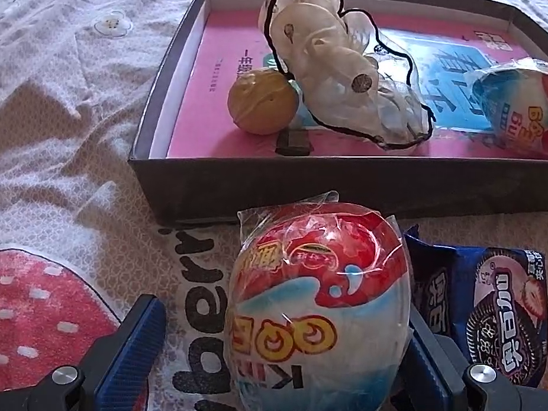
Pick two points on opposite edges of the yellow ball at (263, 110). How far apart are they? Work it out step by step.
Real size ≈ 3.2 cm
Edge pixels: (263, 67), (263, 135)
Size in the image = 135 - 67 = 68 px
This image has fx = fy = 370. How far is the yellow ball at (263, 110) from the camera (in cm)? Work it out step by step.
Depth = focal length · real size / size in the image = 370 · 3.2 / 68 = 17.4 cm
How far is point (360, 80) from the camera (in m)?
0.142
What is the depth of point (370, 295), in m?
0.079
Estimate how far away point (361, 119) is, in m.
0.150
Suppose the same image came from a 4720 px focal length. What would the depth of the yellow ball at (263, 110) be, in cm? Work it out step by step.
Depth = focal length · real size / size in the image = 4720 · 3.2 / 68 = 222.1 cm
